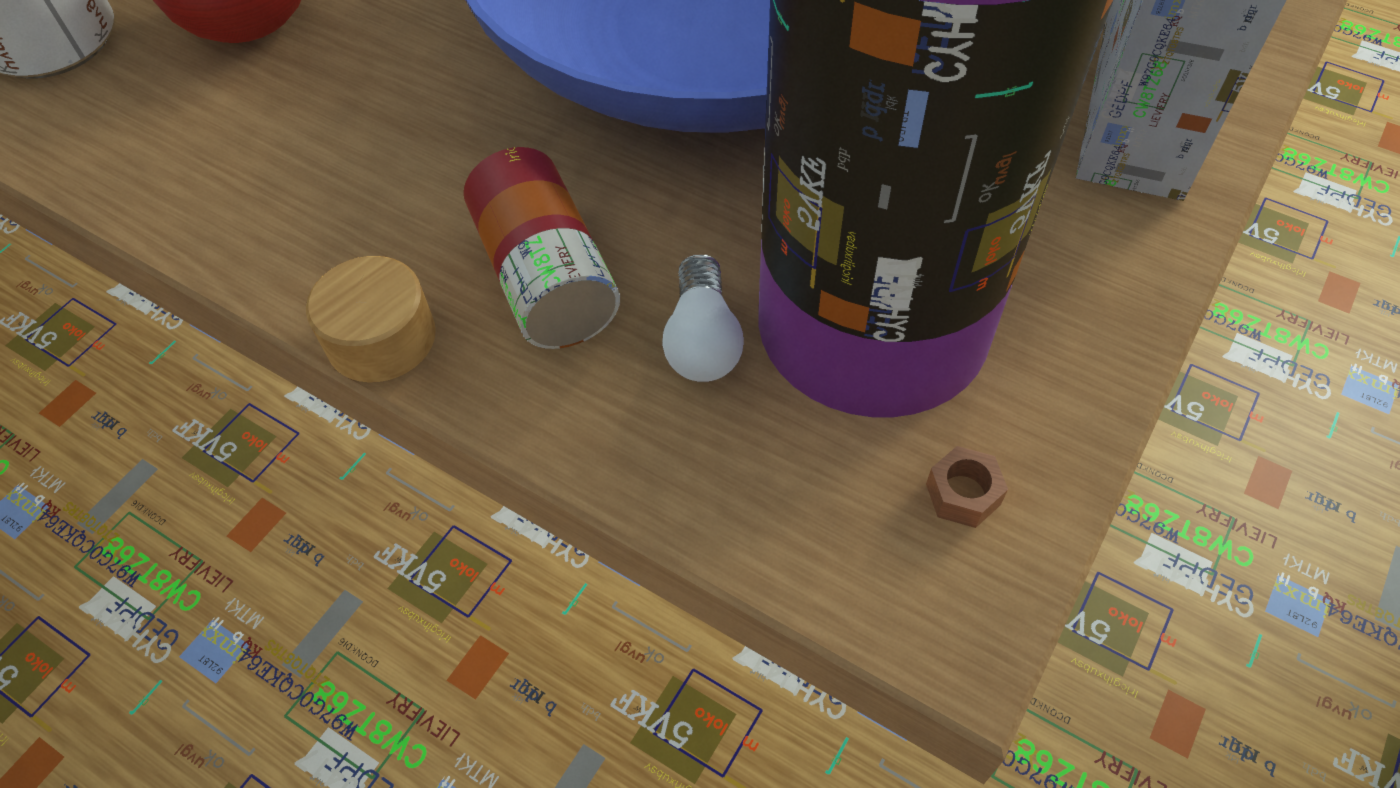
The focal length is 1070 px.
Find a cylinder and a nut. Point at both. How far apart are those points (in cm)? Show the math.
Cylinder: pixel (371, 318), depth ≈ 32.8 cm
Nut: pixel (974, 470), depth ≈ 31.4 cm
Difference in the image plane ≈ 18.7 cm
Depth difference = 32.8 - 31.4 = 1.4 cm
Straight-line distance = √(difference in the image plane² + depth difference²) = √(18.7² + 1.4²) = 18.8 cm
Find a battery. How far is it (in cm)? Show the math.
Pixel: (540, 248)
Edges: (492, 155), (584, 340)
Apparent span = √((584 - 492)² + (340 - 155)²) = 207 px
True span ≈ 6.8 cm
Depth = focal length × true span / apparent span = 1070 × 6.8 / 207 = 35.1 cm
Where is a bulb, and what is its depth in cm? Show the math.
Pixel: (702, 324)
Edges: (674, 311), (740, 327)
Apparent span = √((740 - 674)² + (327 - 311)²) = 68 px
True span ≈ 2.1 cm
Depth = focal length × true span / apparent span = 1070 × 2.1 / 68 = 33.0 cm
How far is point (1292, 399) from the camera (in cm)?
107.0
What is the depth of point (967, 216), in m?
0.26
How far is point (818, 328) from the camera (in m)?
0.30
